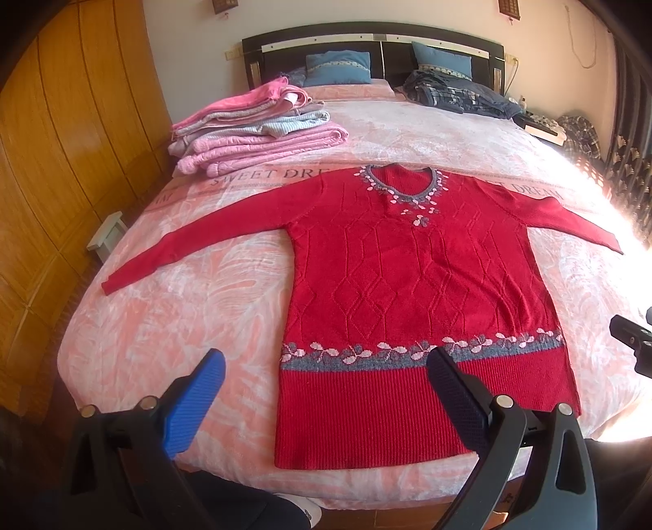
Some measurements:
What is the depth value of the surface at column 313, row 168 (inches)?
22.7 inches.

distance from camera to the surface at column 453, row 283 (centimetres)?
31.5 centimetres.

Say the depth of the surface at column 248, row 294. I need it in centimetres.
34.3 centimetres.

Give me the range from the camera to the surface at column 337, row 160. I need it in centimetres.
59.4 centimetres.

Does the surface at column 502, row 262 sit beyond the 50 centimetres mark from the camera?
Nope.

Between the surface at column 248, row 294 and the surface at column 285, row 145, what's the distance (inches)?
18.8 inches.

